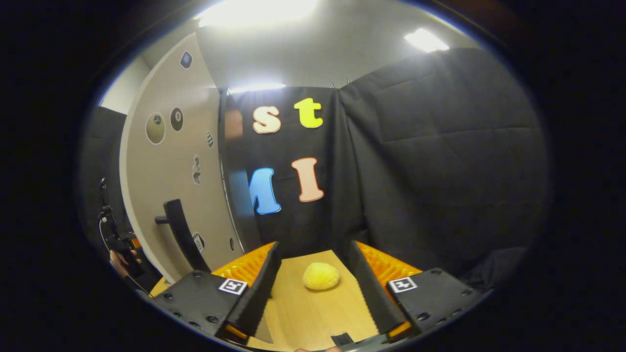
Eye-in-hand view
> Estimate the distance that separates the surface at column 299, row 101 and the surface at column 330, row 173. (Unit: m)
0.166
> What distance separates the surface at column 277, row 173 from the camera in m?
0.245
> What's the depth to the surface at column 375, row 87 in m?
0.200
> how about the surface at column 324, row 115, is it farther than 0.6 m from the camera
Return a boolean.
false
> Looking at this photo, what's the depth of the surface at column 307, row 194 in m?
0.258
